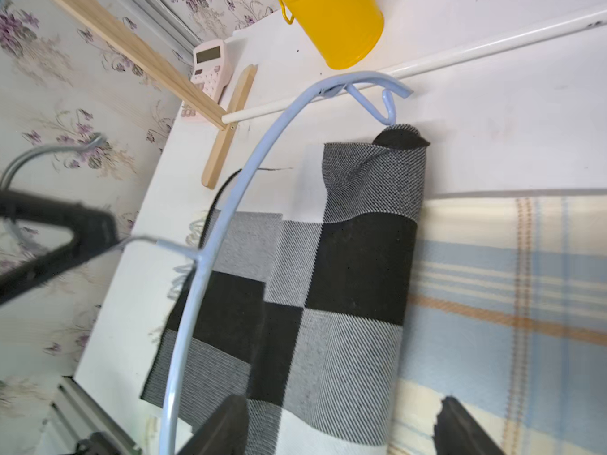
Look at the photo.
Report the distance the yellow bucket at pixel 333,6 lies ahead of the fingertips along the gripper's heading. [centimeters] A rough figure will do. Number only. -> 35
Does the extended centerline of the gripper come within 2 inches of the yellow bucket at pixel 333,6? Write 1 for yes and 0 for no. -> 0
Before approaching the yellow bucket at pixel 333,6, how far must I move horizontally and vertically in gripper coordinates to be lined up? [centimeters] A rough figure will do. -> 1 to the left, 16 up
